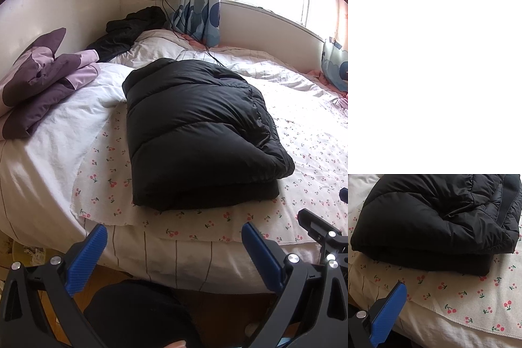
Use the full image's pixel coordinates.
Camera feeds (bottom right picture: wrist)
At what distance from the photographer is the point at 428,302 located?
0.236 meters

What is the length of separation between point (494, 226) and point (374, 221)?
0.579 feet

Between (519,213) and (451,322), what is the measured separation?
24.7 centimetres

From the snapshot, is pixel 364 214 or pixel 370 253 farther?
pixel 370 253

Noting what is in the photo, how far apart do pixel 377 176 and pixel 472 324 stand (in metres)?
0.488

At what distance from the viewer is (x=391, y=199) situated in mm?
198

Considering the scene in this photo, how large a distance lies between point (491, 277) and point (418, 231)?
148 millimetres

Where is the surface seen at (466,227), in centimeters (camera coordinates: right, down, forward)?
(4.1, -4.4, 18.8)

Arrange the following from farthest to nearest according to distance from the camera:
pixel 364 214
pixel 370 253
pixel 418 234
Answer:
pixel 370 253 → pixel 364 214 → pixel 418 234

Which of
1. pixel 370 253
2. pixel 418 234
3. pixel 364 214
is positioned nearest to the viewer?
pixel 418 234

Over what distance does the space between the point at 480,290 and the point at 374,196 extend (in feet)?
0.783

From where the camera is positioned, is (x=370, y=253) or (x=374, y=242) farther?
(x=370, y=253)

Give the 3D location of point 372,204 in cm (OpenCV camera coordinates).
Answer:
(-10.8, -8.8, 21.5)

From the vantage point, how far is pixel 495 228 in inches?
7.64

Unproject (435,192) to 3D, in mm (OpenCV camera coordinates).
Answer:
(-3, -102, 205)

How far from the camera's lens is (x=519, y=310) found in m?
0.202

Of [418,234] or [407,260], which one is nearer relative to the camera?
[418,234]

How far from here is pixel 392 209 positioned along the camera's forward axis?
193 millimetres

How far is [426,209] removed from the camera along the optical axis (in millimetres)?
194

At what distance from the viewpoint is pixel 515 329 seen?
0.618 feet

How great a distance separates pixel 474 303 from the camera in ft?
0.733

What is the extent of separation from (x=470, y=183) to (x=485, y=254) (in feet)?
0.386

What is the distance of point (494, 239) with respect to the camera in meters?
0.195
